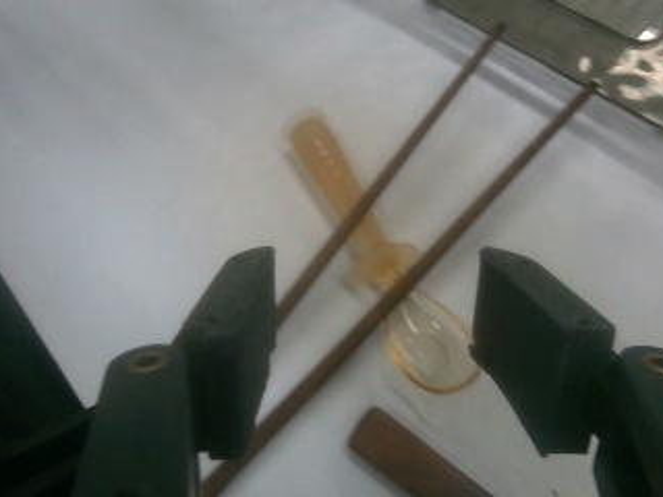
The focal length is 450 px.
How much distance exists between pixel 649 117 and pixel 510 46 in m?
0.07

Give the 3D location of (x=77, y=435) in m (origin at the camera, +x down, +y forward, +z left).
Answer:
(0.026, 0.063, 0.036)

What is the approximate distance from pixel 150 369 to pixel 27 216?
178 millimetres

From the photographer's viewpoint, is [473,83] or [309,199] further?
[473,83]

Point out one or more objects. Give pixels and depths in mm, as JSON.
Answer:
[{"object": "brown handle", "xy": [402, 460], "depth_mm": 140}, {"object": "amber spoon", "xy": [384, 270], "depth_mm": 175}]

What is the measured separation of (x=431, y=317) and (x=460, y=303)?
0.042 feet

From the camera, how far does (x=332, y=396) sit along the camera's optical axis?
0.16 metres

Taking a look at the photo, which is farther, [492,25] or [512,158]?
[492,25]

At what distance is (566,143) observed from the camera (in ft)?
0.65

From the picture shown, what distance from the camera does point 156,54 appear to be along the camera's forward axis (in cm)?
24.1

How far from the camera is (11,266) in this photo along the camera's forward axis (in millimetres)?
191

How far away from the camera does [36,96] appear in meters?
0.23

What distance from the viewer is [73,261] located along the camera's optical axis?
19.0cm

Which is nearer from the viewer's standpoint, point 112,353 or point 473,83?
point 112,353

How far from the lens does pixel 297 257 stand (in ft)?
0.60

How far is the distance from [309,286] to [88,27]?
0.20m

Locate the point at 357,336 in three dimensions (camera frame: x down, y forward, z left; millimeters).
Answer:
(33, 167, -10)

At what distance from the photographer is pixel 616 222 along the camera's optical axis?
0.18m
